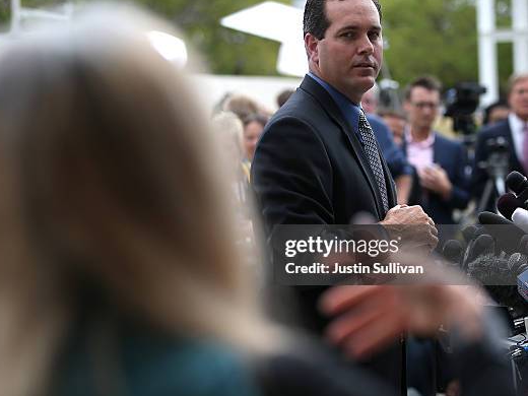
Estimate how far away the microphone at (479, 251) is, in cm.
314.1
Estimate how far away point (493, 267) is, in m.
3.13
